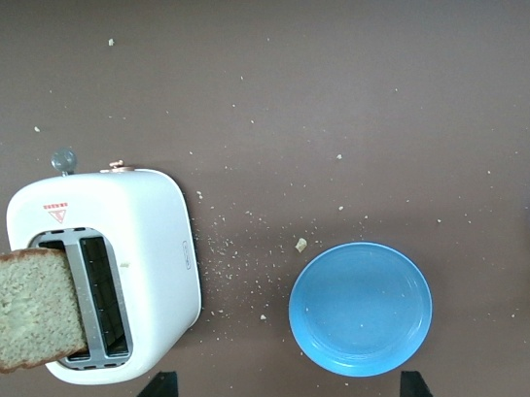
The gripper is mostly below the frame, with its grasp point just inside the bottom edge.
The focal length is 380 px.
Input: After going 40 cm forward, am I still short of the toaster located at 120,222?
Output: no
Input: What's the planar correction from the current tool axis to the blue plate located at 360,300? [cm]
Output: The in-plane displacement from the gripper axis to the blue plate located at 360,300 amounts to 7.5 cm right and 6.1 cm down.
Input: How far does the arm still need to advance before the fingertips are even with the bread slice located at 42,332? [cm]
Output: About 18.0 cm, forward only.
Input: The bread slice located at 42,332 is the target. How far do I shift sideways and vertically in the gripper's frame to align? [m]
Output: The gripper should go 0.243 m left and 0.042 m down.
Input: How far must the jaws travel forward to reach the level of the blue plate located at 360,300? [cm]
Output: 37.1 cm.
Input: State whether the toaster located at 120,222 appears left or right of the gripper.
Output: The toaster located at 120,222? left.
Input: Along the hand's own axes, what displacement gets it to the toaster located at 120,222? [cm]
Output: Measured from the fingertips in the gripper's own frame, the toaster located at 120,222 lies 18.0 cm left, 5.8 cm up and 20.8 cm forward.
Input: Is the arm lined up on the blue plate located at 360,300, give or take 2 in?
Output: no
